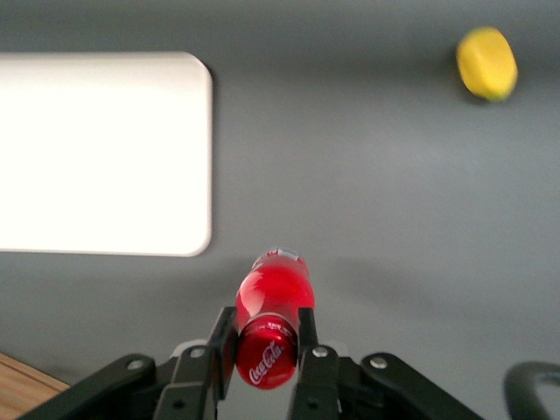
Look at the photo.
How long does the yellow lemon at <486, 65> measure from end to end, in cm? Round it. 9 cm
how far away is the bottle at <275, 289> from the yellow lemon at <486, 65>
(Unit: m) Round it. 0.38 m
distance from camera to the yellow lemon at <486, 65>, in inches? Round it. 15 in
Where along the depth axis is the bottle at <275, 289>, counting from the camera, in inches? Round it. 8 in
